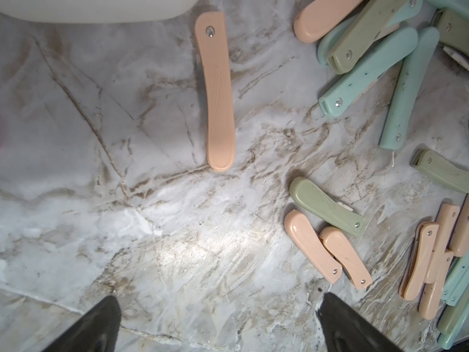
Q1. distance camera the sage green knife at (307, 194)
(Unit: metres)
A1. 0.183 metres

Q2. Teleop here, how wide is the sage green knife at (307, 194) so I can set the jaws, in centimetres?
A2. 2.0 centimetres

